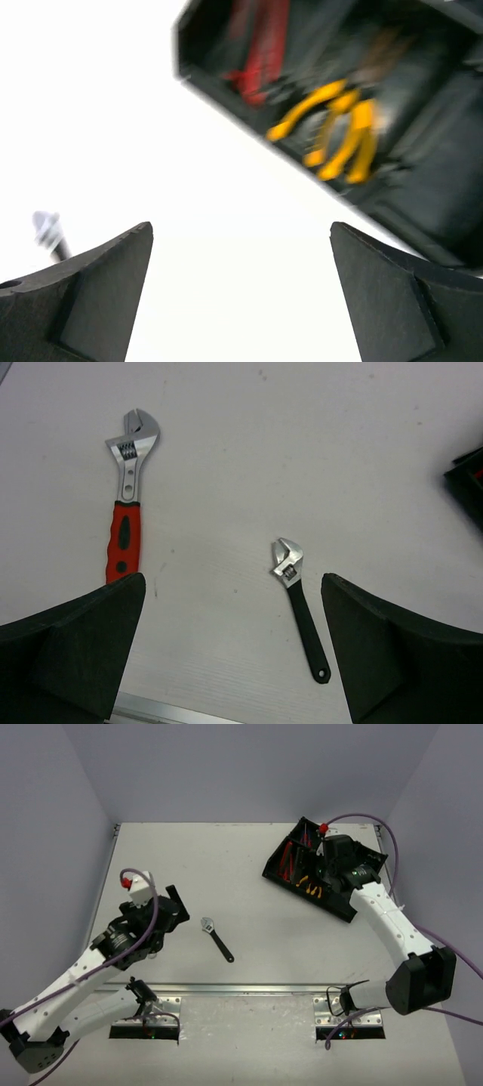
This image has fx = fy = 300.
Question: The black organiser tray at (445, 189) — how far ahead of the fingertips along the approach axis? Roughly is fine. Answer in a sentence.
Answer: To be level with the black organiser tray at (445, 189), the gripper must still advance 11 cm.

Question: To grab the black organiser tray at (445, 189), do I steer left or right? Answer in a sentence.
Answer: Relative to my fingers, the black organiser tray at (445, 189) is on my right.

